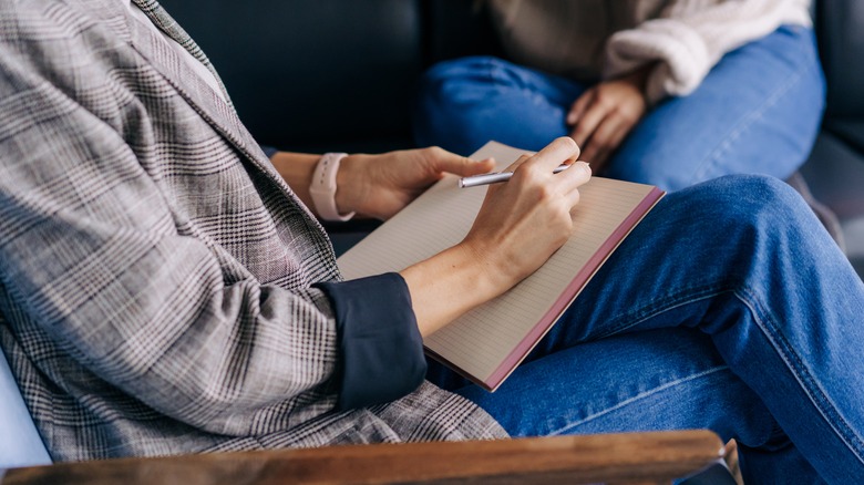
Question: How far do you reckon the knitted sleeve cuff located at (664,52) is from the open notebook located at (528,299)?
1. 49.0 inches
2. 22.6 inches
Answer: 2

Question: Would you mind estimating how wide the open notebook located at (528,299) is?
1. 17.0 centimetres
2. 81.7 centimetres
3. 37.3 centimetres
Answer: 1

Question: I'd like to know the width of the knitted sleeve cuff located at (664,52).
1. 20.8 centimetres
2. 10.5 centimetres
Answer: 2

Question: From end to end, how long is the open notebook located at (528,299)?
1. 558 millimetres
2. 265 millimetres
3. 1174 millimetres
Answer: 2

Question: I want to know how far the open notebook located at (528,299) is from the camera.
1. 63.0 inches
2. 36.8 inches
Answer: 2

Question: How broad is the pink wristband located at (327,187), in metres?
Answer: 0.026 metres.

